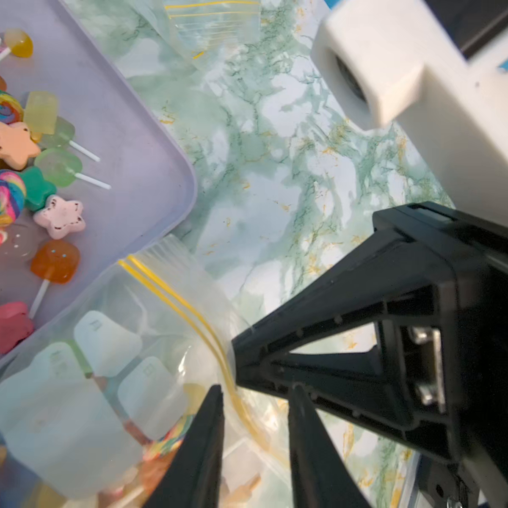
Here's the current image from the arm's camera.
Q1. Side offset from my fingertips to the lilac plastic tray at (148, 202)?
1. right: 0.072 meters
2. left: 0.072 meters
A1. 2

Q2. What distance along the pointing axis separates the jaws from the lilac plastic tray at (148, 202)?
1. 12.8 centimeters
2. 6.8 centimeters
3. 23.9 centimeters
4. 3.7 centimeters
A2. 1

